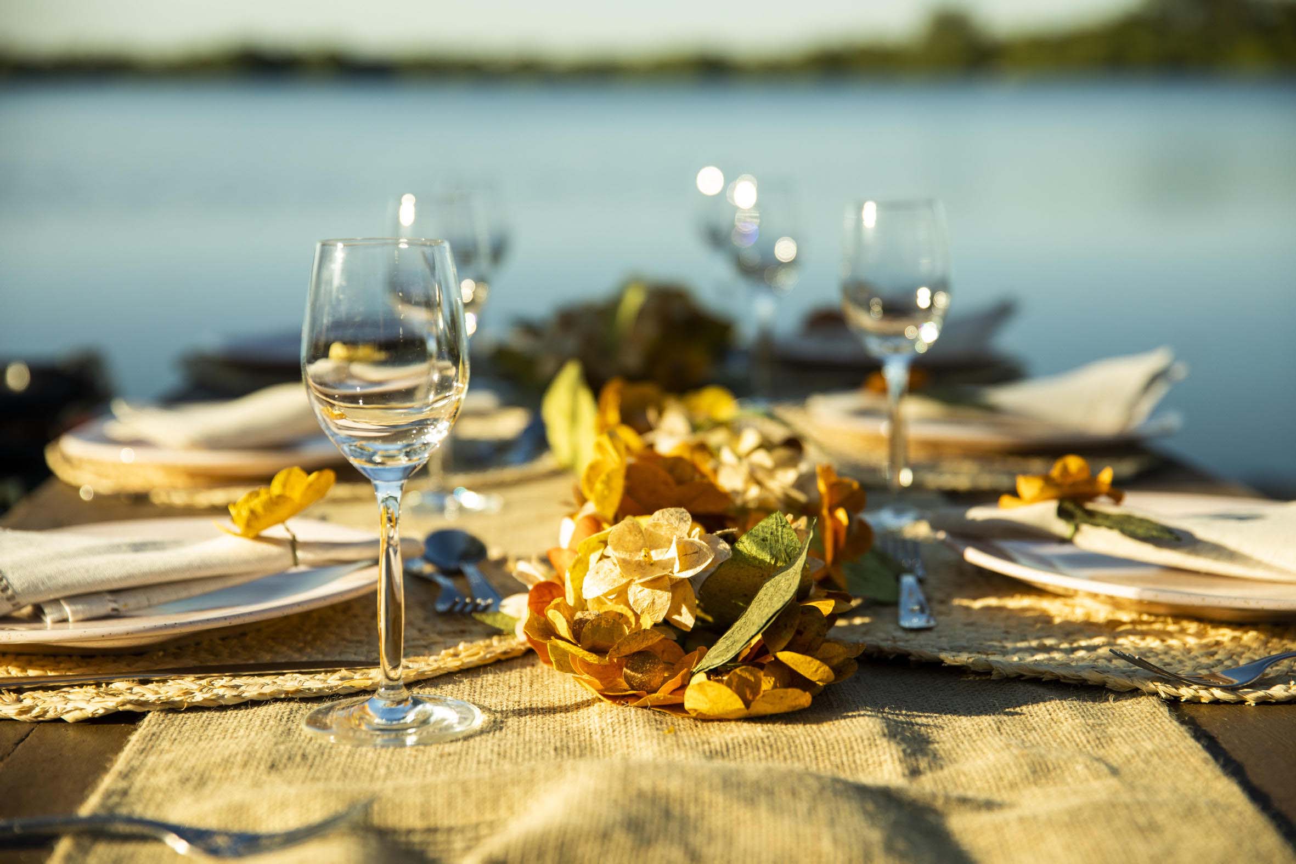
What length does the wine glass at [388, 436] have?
Roughly 223 mm.
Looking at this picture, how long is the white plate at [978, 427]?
About 256 mm.
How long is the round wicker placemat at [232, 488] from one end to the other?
It's about 325 mm long.
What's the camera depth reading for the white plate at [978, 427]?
1289 mm, roughly.
